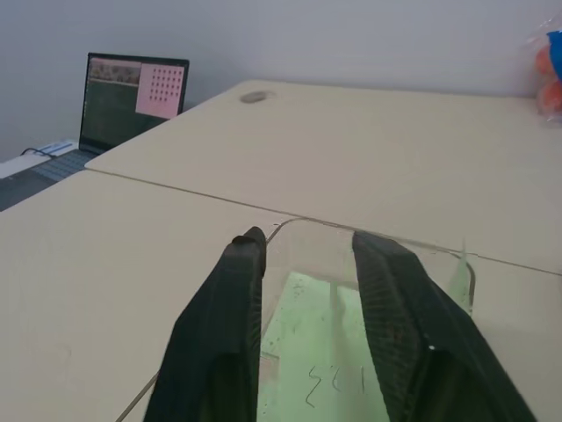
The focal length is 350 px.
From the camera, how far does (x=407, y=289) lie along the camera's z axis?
6.7 centimetres

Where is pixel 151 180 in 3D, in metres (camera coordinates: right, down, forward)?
(-0.143, -0.037, 0.381)

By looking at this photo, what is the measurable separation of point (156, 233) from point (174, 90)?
511mm

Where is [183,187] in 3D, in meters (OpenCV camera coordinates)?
(-0.102, -0.028, 0.362)

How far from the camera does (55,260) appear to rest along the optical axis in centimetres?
26.8

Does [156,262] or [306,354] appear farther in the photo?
[156,262]

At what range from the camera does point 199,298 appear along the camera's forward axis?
0.068 metres

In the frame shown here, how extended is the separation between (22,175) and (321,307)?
2.607 ft

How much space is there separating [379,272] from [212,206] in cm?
26.5

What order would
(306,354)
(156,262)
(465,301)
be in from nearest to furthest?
(306,354) < (465,301) < (156,262)

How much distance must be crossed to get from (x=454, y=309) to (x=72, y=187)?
41.4 centimetres

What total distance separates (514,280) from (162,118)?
69.4 cm

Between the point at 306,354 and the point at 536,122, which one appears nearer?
the point at 306,354

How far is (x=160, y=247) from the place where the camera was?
0.275 m

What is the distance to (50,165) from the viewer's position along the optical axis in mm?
765

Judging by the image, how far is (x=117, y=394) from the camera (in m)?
0.173

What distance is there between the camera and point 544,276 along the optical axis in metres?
0.222

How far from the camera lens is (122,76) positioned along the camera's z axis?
0.786m

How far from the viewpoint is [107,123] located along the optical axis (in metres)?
0.826

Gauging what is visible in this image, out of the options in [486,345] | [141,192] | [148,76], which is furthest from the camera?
[148,76]

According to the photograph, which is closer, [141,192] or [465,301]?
[465,301]

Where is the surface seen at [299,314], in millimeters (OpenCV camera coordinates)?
(10, 59, 204)

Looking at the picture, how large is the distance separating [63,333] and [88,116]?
81.0cm
